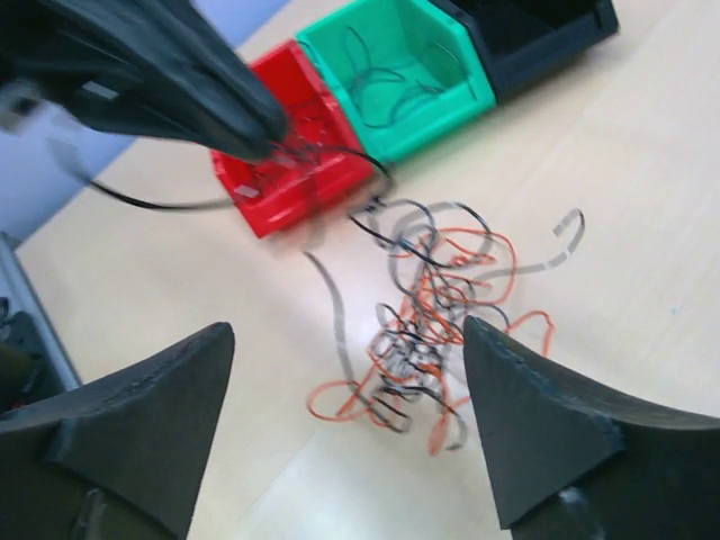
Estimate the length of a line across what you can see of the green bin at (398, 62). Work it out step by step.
Actual span ≈ 12.1 cm
Opposite edges: (339, 102), (464, 29)
Span in the image = √((464 − 339)² + (102 − 29)²) = 145 px
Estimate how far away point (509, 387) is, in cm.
10.5
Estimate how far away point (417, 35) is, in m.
0.450
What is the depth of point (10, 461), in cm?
5.6
